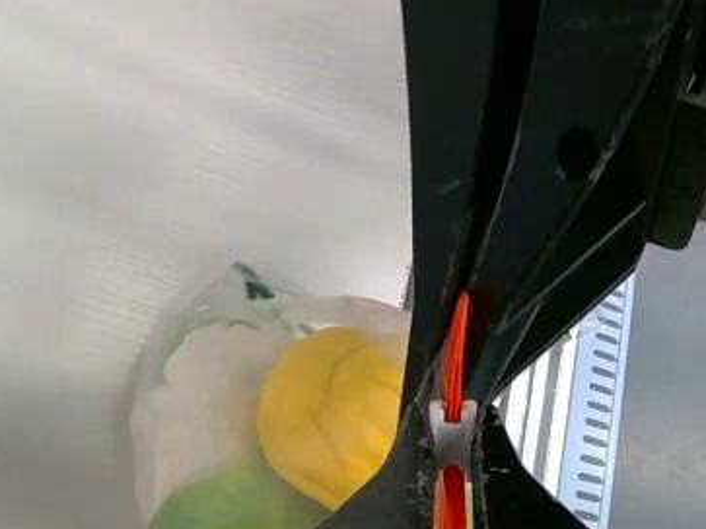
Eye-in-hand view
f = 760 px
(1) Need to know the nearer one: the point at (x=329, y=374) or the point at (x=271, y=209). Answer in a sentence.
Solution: I'd say the point at (x=329, y=374).
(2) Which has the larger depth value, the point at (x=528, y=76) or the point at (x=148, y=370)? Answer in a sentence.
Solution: That would be the point at (x=148, y=370).
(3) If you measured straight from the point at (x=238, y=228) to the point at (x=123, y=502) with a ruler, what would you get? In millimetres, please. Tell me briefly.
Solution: Just about 144mm.
